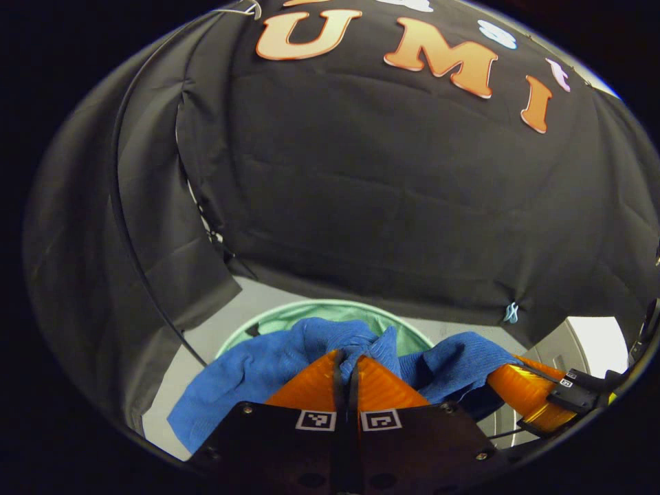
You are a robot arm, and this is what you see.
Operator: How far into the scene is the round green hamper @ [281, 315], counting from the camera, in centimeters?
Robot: 33.1 centimeters
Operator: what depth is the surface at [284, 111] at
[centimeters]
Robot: 54.2 centimeters
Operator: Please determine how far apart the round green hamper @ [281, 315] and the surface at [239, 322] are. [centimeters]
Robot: 58.9 centimeters
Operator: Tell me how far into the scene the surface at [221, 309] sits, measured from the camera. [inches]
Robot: 32.5 inches
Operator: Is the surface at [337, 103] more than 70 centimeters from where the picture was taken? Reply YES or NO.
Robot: NO
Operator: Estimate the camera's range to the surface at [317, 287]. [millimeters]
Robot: 990 millimeters
